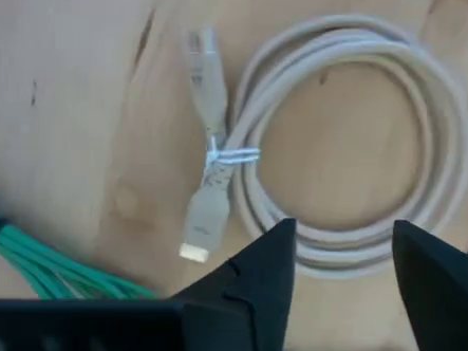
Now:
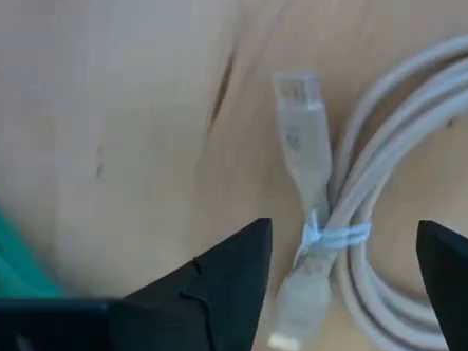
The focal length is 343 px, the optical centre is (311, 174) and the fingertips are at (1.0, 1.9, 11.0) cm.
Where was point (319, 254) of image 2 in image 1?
[218, 170]
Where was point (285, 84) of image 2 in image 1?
[191, 35]
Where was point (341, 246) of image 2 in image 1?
[236, 164]
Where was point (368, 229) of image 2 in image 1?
[258, 153]
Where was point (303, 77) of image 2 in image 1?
[205, 30]
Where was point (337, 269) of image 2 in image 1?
[233, 184]
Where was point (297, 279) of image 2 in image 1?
[201, 192]
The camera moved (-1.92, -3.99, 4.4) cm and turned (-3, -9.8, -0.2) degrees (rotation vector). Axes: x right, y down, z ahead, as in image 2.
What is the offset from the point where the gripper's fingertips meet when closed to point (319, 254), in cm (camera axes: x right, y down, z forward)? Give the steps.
In image 1: (218, 170)
Lens distortion: small
Corrected for the turn = (218, 170) rotated by (3, 9.8, 0.2) degrees = (279, 152)
Parallax in y = 152 − 254 = -102 px
Pixels from centre = 152 − 174 = -22 px
Depth = (focal length × move down − pixels from centre × move ahead) ÷ parallax = (343 × (-3.99) − (-22) × 4.4) ÷ (-102) = (-1368.57 − (-96.8)) ÷ (-102) = -1271.77 ÷ (-102) = 12.5 cm
Right of the camera = (x − centre x) × depth ÷ focal length = (319 − 311) × 12.5 ÷ 343 = 0.3 cm
Down from the camera = (y − centre y) × depth ÷ focal length = (254 − 174) × 12.5 ÷ 343 = 2.9 cm
Offset = (right, down, depth) − fingertips = (0.3, 2.9, 12.5) − (1.0, 1.9, 11.0) = (-0.7, 1.0, 1.5) cm
If I closed now, would that point be between the fingertips? maybe
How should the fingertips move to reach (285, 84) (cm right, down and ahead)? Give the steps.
In image 1: (191, 35)
Lens distortion: small
Corrected for the turn = (191, 35) rotated by (3, 9.8, 0.2) degrees = (252, 20)
Parallax in y = 20 − 84 = -64 px
Pixels from centre = 20 − 174 = -154 px
Depth = (focal length × move down − pixels from centre × move ahead) ÷ parallax = (343 × (-3.99) − (-154) × 4.4) ÷ (-64) = (-1368.57 − (-677.6)) ÷ (-64) = -690.97 ÷ (-64) = 10.8 cm
Right of the camera = (x − centre x) × depth ÷ focal length = (285 − 311) × 10.8 ÷ 343 = -0.8 cm
Down from the camera = (y − centre y) × depth ÷ focal length = (84 − 174) × 10.8 ÷ 343 = -2.8 cm
Offset = (right, down, depth) − fingertips = (-0.8, -2.8, 10.8) − (1.0, 1.9, 11.0) = (-1.8, -4.7, -0.2) cm
If I closed now, would that point be between the fingertips? no
